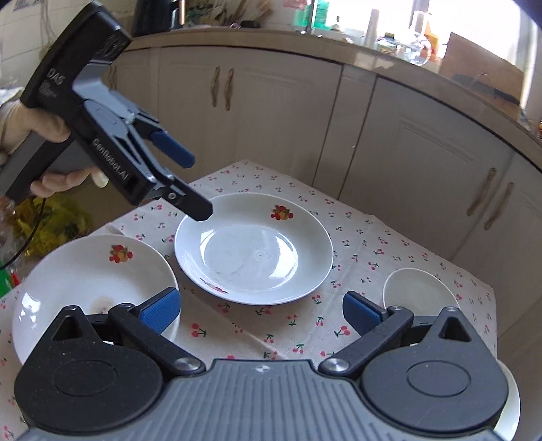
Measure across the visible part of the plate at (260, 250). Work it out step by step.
True size ≈ 18.0 cm
Edge pixels: (175, 236), (332, 261)
Size in the image = √((332 - 175)² + (261 - 236)²) = 159 px
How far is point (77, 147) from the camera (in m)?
0.151
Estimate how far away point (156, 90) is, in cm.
89.0
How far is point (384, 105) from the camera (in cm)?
49.4
